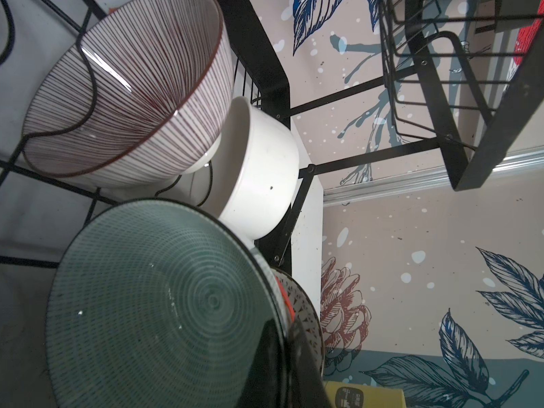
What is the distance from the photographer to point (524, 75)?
89 millimetres

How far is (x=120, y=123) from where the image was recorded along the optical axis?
0.499 feet

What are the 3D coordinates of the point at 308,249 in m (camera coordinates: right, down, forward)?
(0.086, 0.097, 0.522)

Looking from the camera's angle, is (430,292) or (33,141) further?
(430,292)

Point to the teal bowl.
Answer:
(156,303)

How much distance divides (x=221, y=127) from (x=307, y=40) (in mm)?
456

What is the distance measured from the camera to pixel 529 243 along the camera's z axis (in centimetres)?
46.4

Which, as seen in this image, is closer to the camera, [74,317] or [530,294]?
[74,317]

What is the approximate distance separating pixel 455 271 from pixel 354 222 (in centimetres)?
27.1

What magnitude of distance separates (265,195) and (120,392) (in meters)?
0.123

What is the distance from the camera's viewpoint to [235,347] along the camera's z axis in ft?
0.418

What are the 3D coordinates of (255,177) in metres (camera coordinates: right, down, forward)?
(-0.010, -0.016, 0.151)

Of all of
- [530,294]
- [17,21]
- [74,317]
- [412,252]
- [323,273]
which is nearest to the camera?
[74,317]

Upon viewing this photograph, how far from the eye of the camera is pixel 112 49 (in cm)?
14.6

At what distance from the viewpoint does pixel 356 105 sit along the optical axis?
1.827ft

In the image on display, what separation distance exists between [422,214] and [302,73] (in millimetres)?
470

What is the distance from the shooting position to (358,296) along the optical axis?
0.577 m

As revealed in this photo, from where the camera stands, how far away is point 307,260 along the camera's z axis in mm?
506
